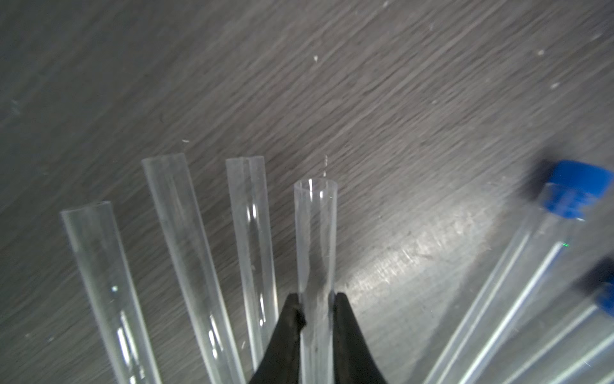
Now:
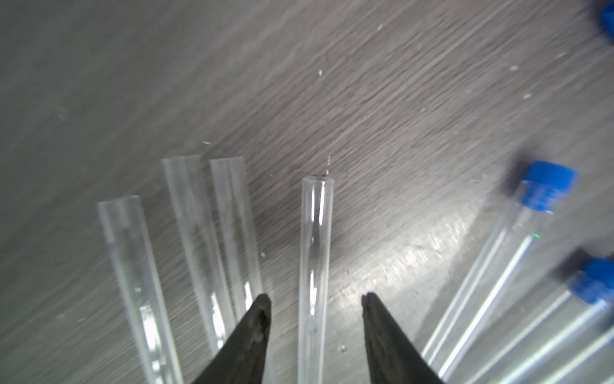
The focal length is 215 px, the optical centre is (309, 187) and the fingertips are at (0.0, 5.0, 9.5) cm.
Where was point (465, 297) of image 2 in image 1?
[480, 312]
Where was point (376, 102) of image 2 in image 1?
[380, 93]
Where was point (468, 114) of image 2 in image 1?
[486, 107]
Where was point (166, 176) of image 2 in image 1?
[147, 177]
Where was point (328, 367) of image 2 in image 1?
out of view
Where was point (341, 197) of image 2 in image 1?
[340, 202]
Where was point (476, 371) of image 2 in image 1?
out of view
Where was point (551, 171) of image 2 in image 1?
[581, 172]
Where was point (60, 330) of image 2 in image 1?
[27, 351]
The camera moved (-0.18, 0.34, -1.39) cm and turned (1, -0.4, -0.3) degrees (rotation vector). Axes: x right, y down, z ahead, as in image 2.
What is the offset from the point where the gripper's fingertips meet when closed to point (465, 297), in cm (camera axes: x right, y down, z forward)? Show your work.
In image 1: (480, 312)
Lens distortion: small
With the camera's turn undone = (480, 312) rotated by (-1, 0.4, 0.3) degrees = (484, 319)
Shift in y = 319 − 297 = 22 px
Pixels from centre = 319 − 187 = 132 px
Depth = (focal length × move down − pixels from centre × move ahead) ÷ shift = (215 × 0.34 − 132 × (-1.39)) ÷ 22 = (73.1 − (-183.48)) ÷ 22 = 256.58 ÷ 22 = 11.7 cm
Right of the camera ≈ 8.6 cm
Down from the camera ≈ 5.6 cm
From the fingertips = (right, down, depth) − fingertips = (8.6, 5.6, 11.7) − (0.0, 5.0, 9.5) = (8.6, 0.6, 2.2) cm
Is that point where the fingertips would close? no
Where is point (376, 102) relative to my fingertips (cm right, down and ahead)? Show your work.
In image 1: (380, 93)
Lens distortion: small
With the camera's turn undone = (380, 93) rotated by (-1, 0.4, 0.3) degrees = (382, 98)
Shift in x = 382 − 376 = 6 px, too small to triangulate
Estimated depth ≈ 10.6 cm
Right of the camera ≈ 3.3 cm
Down from the camera ≈ -3.9 cm
From the fingertips = (right, down, depth) − fingertips = (3.3, -3.9, 10.6) − (0.0, 5.0, 9.5) = (3.3, -8.9, 1.1) cm
Is that point where the fingertips would close? no
